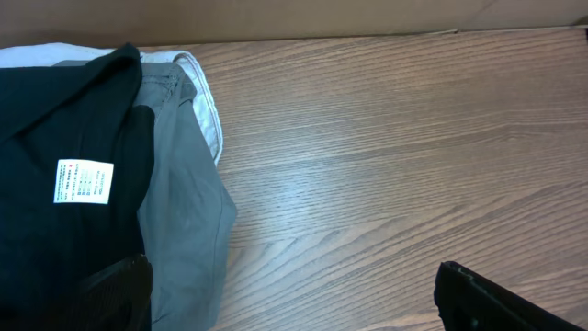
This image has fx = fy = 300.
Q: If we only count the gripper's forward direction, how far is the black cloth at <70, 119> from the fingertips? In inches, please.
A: In the gripper's forward direction, the gap from the tips to the black cloth at <70, 119> measures 4.7 in.
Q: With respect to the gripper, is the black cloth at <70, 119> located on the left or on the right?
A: The black cloth at <70, 119> lies to the gripper's left.
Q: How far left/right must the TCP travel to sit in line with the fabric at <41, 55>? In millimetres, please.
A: Relative to the jaws, the side-to-side position of the fabric at <41, 55> is 235 mm to the left.
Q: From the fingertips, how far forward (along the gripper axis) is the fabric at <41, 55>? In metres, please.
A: Looking down the gripper's axis, the fingertips are behind the fabric at <41, 55> by 0.220 m.
